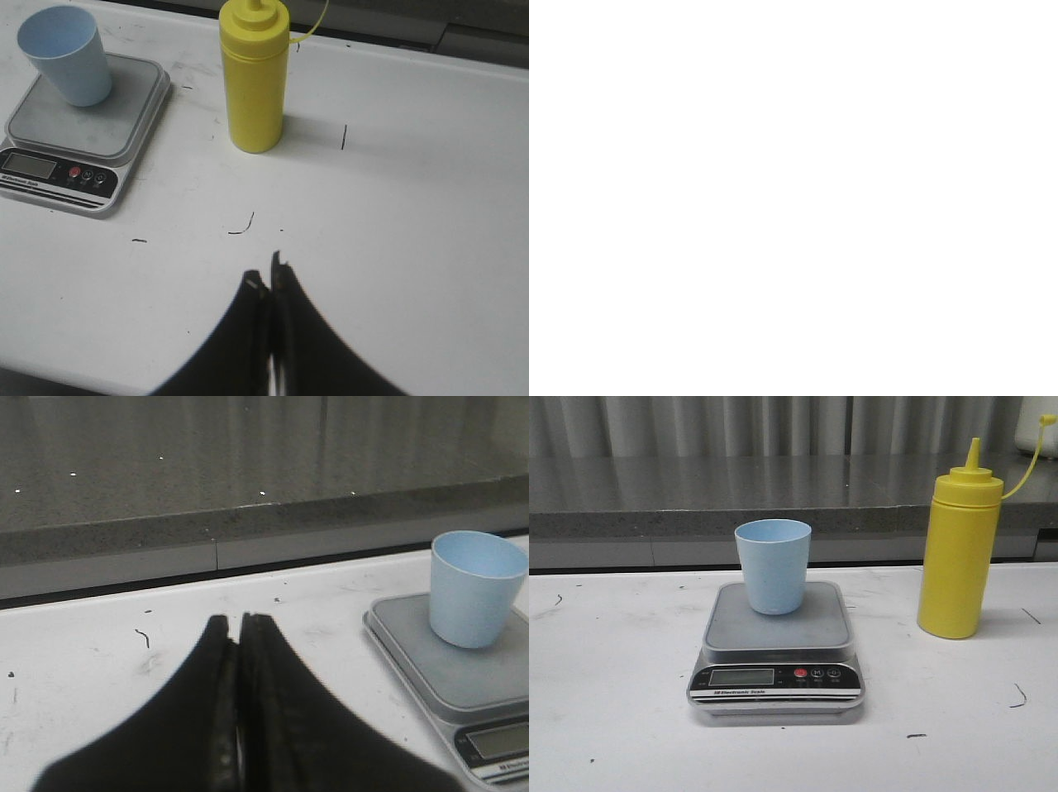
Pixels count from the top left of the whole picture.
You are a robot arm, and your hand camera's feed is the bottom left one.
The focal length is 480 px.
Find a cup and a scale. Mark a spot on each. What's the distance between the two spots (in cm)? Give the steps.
Cup: at (474, 587), depth ≈ 38.4 cm
Scale: at (479, 680), depth ≈ 39.2 cm
Difference across the image ≈ 7.6 cm
Depth difference = 39.2 - 38.4 = 0.8 cm
Total distance = √(difference across the image² + depth difference²) = √(7.6² + 0.8²) = 7.6 cm
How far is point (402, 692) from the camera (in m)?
0.429
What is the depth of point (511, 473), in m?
0.633
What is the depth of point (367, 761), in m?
0.061
